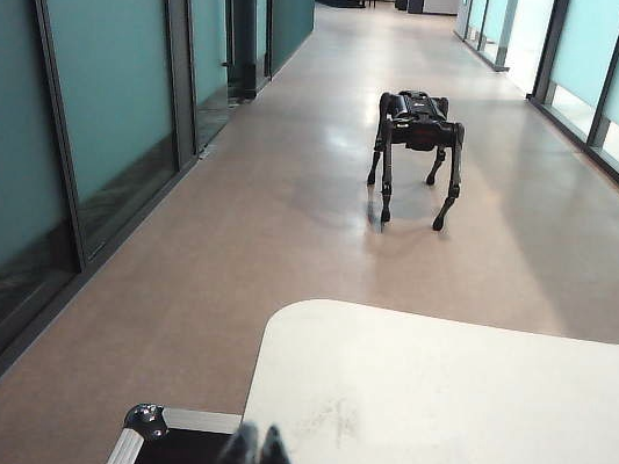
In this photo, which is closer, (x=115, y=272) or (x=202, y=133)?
(x=115, y=272)

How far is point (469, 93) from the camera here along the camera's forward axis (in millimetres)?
4620

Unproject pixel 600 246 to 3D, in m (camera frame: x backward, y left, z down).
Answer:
(-2.205, -1.214, 0.061)

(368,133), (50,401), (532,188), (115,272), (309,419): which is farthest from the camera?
(368,133)

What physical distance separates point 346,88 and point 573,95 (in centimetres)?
176.9

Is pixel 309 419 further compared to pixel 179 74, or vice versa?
pixel 179 74

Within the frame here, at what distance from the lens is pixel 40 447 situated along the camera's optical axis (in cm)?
117.9

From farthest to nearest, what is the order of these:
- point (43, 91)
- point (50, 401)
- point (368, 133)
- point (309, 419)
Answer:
point (368, 133)
point (43, 91)
point (50, 401)
point (309, 419)

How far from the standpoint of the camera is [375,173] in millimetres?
2821

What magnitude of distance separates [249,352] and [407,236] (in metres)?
0.962

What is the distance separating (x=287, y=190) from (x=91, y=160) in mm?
999

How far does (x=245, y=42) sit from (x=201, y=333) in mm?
2770

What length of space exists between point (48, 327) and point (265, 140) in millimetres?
1913

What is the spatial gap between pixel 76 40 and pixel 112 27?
0.778 ft

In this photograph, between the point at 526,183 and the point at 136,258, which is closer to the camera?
the point at 136,258

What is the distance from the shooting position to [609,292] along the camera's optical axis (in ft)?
6.158

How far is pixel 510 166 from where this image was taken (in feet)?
9.881

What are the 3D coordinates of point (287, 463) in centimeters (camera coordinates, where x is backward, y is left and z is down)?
(-28.6, 1.2, 12.6)

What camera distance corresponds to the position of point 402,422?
1.041ft

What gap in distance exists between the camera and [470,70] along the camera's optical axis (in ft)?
17.866

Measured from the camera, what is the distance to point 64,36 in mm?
1536

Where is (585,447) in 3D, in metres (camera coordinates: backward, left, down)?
(-0.309, -0.162, 0.126)

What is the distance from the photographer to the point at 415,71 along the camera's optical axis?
17.232 ft
